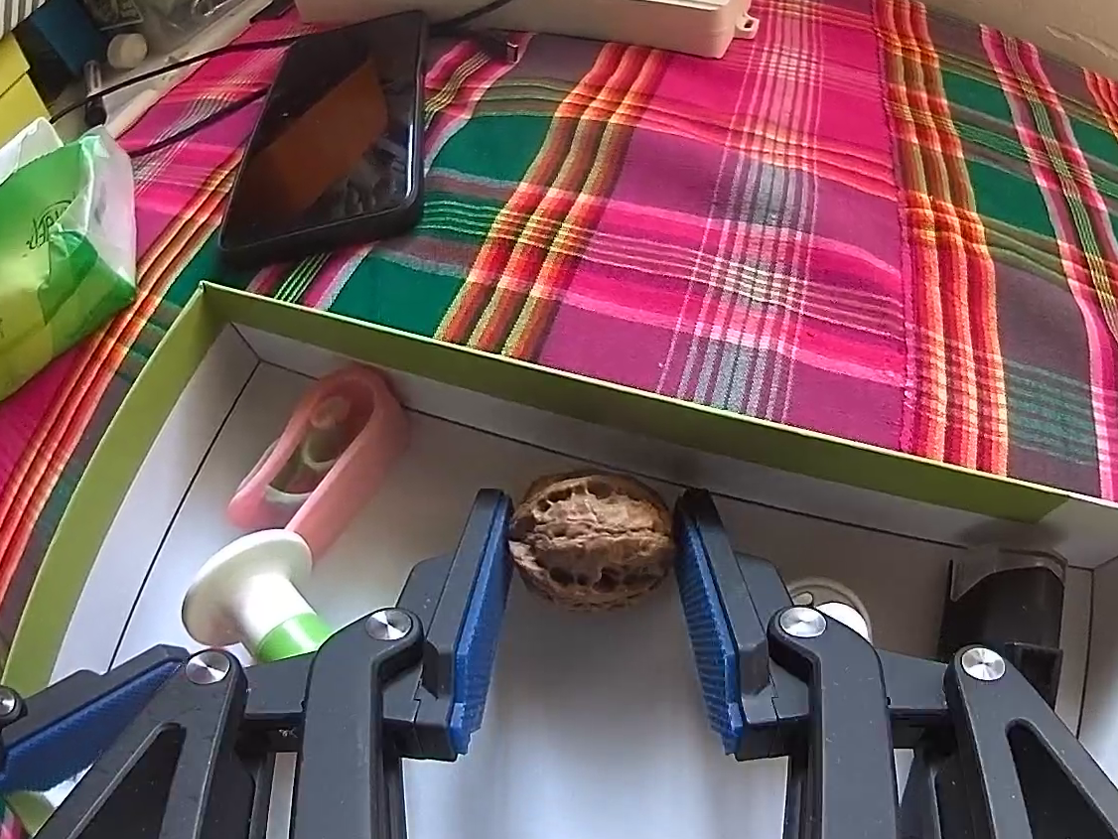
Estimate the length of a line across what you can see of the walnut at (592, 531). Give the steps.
Actual span ≈ 2.5 cm
Edges: (592, 473), (592, 608)
Span in the image = 608 - 473 = 135 px
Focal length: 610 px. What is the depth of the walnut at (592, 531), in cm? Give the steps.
Depth = focal length · actual span / span in the image = 610 · 2.5 / 135 = 11.3 cm
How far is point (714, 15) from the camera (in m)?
0.224
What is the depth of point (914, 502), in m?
0.108
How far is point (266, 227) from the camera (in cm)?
18.2
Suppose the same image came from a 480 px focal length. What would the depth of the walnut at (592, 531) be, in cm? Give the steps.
Depth = focal length · actual span / span in the image = 480 · 2.5 / 135 = 8.9 cm
